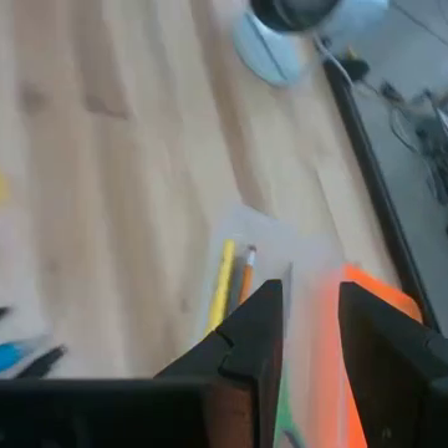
Q1. Moving the blue pen at (3, 356) which way, left or right, would make it less off-centre in the picture?
A1. right

Q2. Rotating the image by a half turn, which half holds the blue pen at (3, 356), right or left?
A2. right

Q3. Would a depth camera at this viewpoint give the blue pen at (3, 356) a greater depth reading than the yellow marker at (218, 305)?
A3. no

